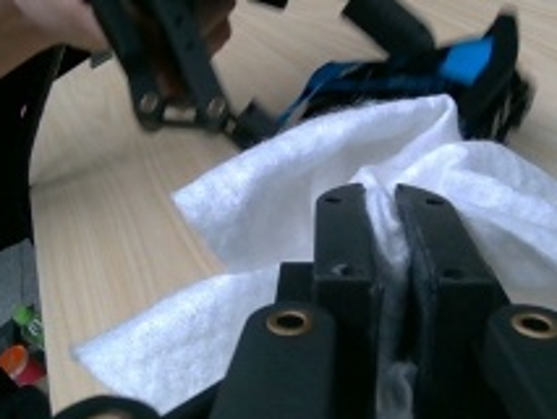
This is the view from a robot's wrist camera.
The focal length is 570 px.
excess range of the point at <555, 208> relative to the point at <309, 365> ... 0.05 m
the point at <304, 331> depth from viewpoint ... 0.07 m
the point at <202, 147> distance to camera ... 0.33 m
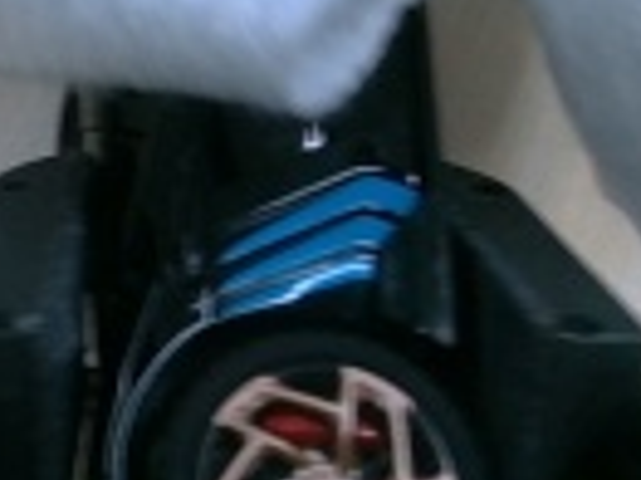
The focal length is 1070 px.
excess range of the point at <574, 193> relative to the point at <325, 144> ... 0.08 m
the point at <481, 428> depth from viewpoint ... 0.08 m
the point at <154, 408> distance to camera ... 0.08 m
